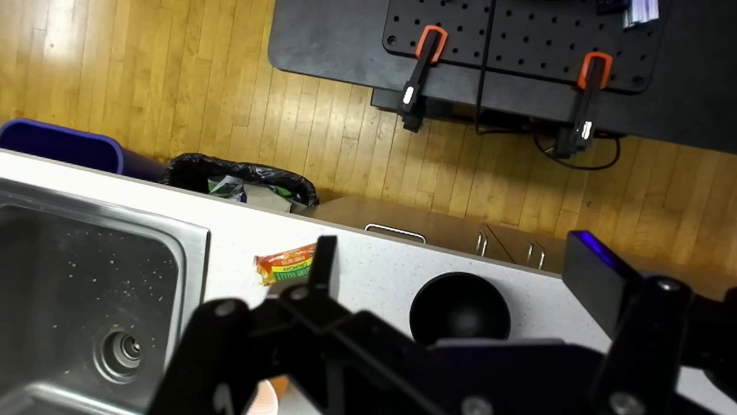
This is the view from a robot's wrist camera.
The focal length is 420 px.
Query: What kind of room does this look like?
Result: It looks like a kitchen or kitchenette area with a wooden floor.
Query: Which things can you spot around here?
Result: A sink, a black bowl, a shiny wrapped packet, a trash bin, a purple-blue bin, two clamps and a dark table.
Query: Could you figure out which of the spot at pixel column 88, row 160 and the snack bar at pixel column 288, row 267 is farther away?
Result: spot at pixel column 88, row 160
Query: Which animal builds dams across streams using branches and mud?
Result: Beavers build dams across streams using branches and mud.
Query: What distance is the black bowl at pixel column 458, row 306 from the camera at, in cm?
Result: 57.7
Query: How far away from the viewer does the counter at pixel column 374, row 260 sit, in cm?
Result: 59.8
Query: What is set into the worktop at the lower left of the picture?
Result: It is a metal sink with a drain.
